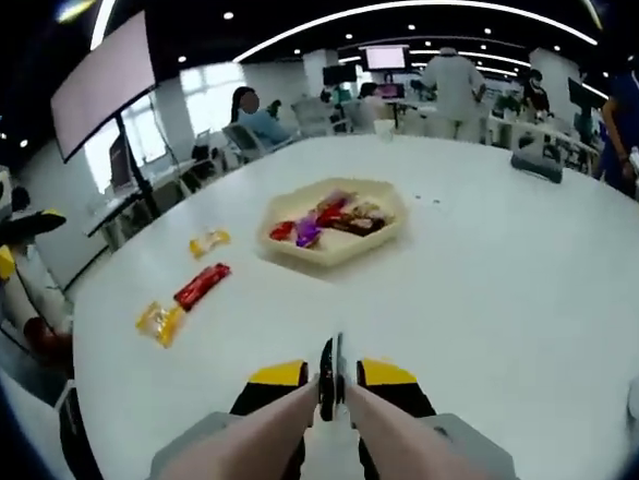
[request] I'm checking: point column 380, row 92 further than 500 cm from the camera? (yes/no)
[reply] no
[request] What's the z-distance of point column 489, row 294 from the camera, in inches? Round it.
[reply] ~7 in
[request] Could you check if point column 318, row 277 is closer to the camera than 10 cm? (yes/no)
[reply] no
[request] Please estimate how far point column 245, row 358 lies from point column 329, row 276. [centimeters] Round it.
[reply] ~11 cm
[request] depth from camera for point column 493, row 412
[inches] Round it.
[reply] ~3 in
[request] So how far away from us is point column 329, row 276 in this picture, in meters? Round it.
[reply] ~0.22 m
